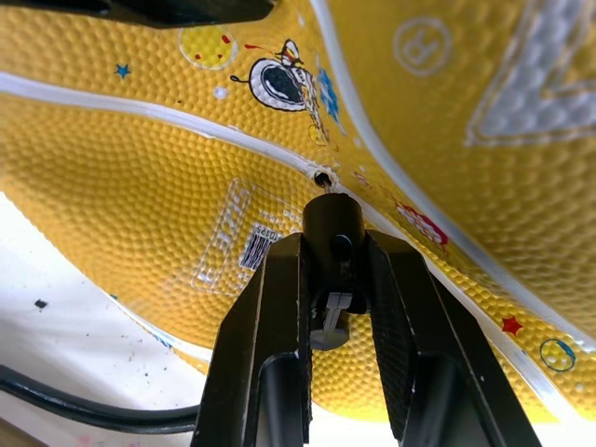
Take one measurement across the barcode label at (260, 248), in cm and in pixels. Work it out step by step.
True size ≈ 1.3 cm
Endpoints: (251, 270), (269, 228)
Size in pixels = √((269 − 251)² + (270 − 228)²) = 46 px
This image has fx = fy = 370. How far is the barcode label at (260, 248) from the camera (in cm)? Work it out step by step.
Depth = focal length × true size ÷ size in pixels = 370 × 1.3 ÷ 46 = 10.5 cm
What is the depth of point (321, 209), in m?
0.096
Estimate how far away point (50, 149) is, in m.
0.096
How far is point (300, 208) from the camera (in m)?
0.111
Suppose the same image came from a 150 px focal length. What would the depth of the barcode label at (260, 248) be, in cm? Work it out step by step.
Depth = focal length × true size ÷ size in pixels = 150 × 1.3 ÷ 46 = 4.2 cm
